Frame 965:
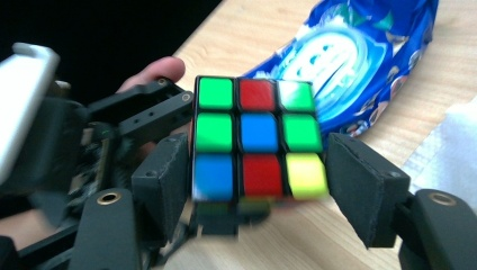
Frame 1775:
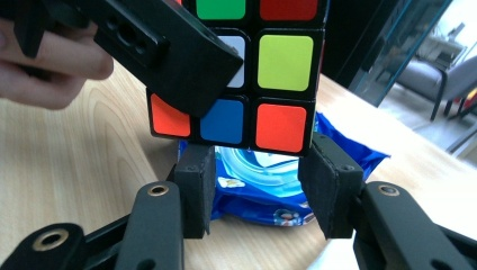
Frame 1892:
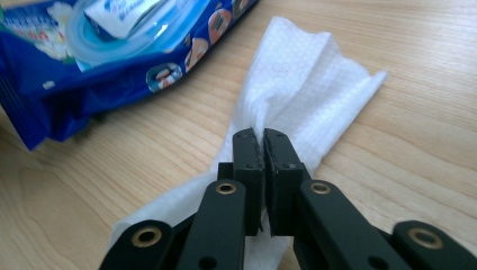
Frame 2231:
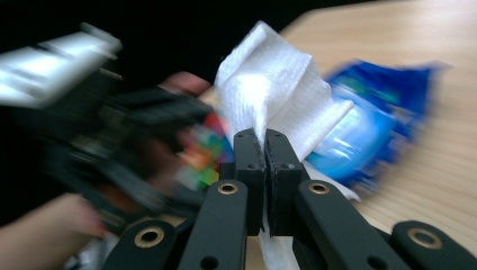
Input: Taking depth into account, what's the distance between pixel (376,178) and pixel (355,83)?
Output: I'd say 5.2 inches.
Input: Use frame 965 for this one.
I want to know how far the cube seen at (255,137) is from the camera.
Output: It's roughly 4.6 inches from the lens.
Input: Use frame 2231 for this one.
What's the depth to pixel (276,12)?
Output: 46.6 inches from the camera.
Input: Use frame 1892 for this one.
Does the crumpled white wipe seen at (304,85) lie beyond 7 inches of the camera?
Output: Nope
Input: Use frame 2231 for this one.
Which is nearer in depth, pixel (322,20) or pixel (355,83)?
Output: Pixel (355,83), I think.
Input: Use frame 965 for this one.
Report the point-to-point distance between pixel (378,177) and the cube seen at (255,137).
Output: Close to 2.4 inches.
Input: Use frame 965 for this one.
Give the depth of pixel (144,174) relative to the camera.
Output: Somewhere near 2.6 inches.
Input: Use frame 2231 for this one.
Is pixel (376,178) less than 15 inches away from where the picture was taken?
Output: Yep
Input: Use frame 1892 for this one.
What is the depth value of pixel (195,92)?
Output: Around 5.9 inches.
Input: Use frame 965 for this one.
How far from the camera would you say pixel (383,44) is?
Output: Approximately 8.4 inches.
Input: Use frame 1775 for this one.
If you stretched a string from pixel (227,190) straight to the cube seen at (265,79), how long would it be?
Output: Close to 3.7 inches.
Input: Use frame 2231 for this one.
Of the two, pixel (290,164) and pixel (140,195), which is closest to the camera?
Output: pixel (290,164)
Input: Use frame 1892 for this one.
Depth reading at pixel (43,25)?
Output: About 6.7 inches.
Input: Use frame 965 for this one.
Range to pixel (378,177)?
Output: Roughly 2.7 inches from the viewpoint.
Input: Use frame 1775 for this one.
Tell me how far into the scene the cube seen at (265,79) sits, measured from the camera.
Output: That's 3.1 inches.
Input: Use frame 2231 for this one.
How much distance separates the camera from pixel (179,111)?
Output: 7.2 inches, roughly.
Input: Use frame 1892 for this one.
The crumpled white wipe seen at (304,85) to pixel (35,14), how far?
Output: Just about 7.6 inches.
